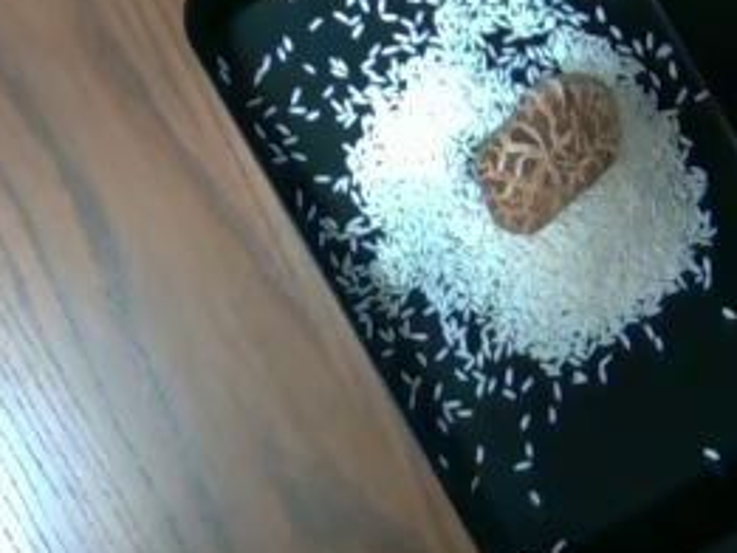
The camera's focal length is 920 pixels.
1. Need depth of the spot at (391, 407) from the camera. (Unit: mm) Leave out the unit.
368
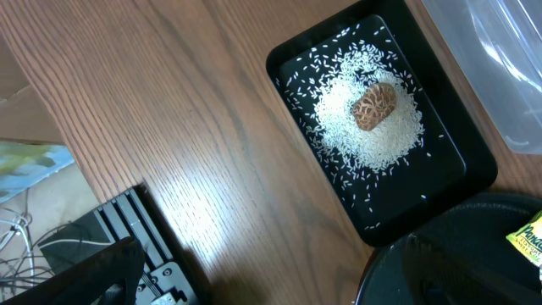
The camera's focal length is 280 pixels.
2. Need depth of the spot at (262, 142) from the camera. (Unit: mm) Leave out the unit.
366
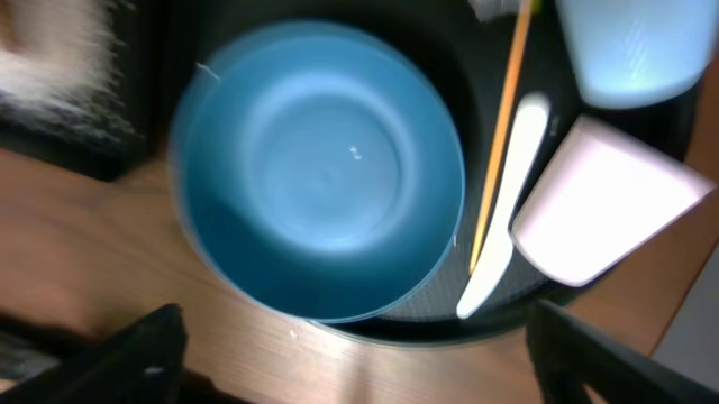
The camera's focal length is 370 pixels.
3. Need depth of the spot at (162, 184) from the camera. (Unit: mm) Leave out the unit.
331
